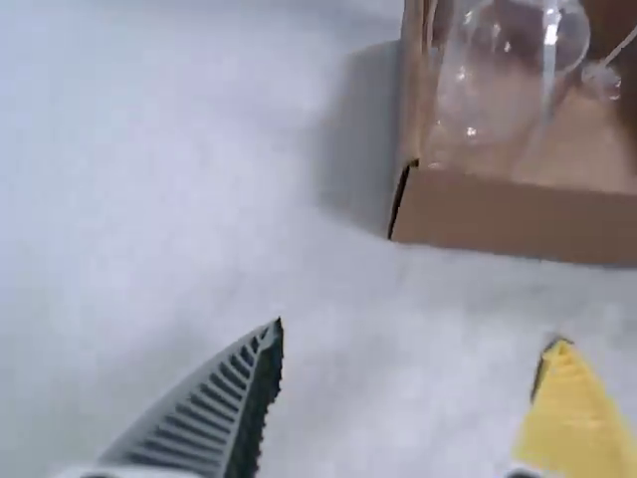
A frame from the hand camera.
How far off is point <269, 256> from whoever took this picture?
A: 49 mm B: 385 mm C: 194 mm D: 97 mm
C: 194 mm
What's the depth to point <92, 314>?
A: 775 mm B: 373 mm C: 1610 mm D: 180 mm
D: 180 mm
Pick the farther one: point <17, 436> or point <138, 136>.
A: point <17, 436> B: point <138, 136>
B: point <138, 136>
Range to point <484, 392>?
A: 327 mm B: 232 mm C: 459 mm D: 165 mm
D: 165 mm
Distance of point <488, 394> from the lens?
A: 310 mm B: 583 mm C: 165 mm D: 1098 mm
C: 165 mm
